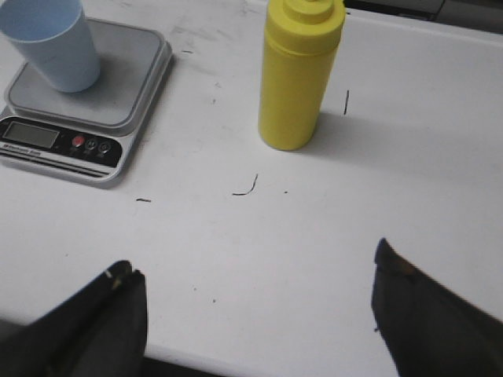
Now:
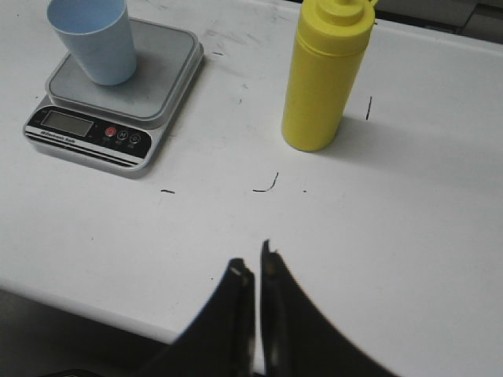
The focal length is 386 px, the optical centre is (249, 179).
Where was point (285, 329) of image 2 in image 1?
on the gripper
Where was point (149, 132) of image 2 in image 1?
[119, 139]
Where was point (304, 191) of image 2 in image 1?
[285, 192]
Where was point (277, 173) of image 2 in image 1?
[257, 175]
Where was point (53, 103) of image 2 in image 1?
[14, 113]
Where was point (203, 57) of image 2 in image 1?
[172, 57]
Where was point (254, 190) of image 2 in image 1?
[233, 194]
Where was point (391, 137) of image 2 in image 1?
[369, 130]
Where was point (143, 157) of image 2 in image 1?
[114, 166]
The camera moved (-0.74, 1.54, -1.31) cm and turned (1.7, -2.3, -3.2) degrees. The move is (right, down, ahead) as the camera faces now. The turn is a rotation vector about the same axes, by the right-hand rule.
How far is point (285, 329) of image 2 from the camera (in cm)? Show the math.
In image 1: it moves with the camera, so can't triangulate
Estimated depth ~ 7.4 cm
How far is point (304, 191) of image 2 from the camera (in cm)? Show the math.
In image 1: (285, 192)
Lens distortion: small
Corrected for the turn = (285, 192) rotated by (-1.7, 2.3, 3.2) degrees = (300, 206)
Parallax in y = 206 - 191 = 15 px
Pixels from centre = 206 - 179 = 27 px
Depth = (focal length * move down - pixels from centre * move ahead) / parallax = (386 * 1.54 - 27 * (-1.31)) / 15 = (594.44 - (-35.37)) / 15 = 629.81 / 15 = 42.0 cm
